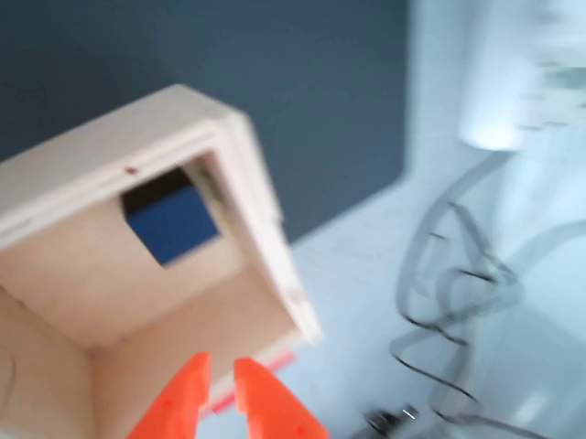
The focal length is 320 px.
**I need to know: is the surface at column 211, row 93 over 36 centimetres from the camera? Format: JSON**
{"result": false}

